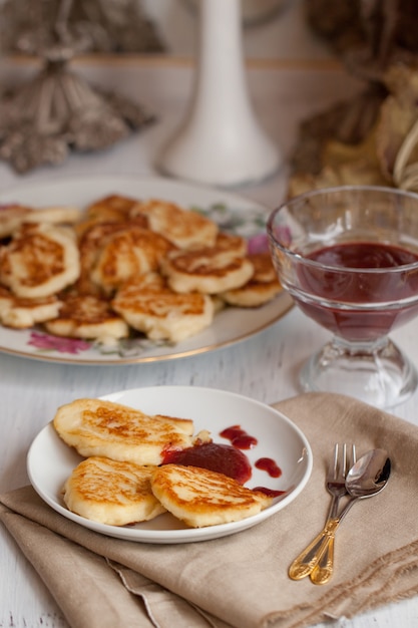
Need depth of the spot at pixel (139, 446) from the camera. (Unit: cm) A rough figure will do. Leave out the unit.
89
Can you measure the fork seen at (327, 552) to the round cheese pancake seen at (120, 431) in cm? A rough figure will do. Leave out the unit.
16
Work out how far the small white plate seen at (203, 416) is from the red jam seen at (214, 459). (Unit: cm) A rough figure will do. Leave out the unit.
6
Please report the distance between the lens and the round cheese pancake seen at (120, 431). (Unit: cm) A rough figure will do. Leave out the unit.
91
